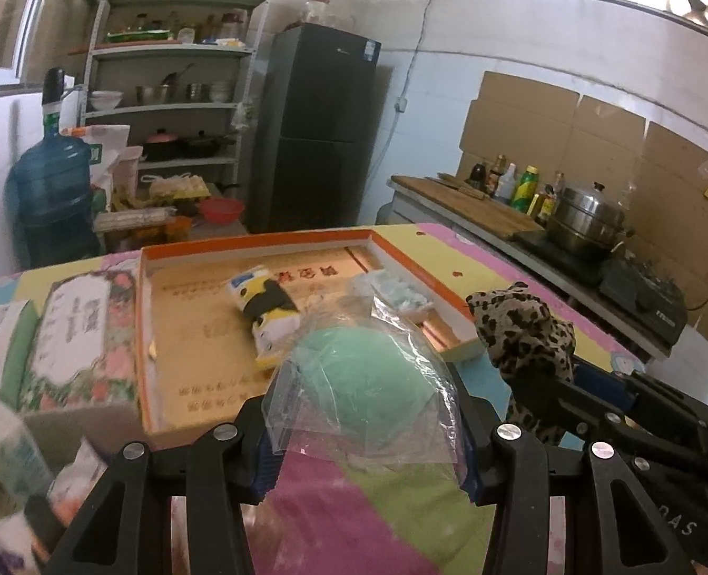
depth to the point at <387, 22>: 70.0 in
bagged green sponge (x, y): <377, 388>
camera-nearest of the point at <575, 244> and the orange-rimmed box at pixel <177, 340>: The orange-rimmed box at pixel <177, 340>
